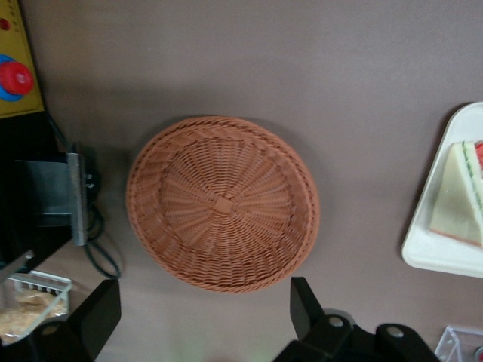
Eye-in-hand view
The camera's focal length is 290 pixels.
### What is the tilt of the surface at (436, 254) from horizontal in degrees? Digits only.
2

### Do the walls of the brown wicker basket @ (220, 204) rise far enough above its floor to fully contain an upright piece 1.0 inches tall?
yes

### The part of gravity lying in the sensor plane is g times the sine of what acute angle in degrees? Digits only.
23

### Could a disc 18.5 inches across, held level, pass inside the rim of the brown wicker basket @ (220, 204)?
no

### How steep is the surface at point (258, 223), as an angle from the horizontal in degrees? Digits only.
0

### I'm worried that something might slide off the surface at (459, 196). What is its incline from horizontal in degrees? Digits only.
74

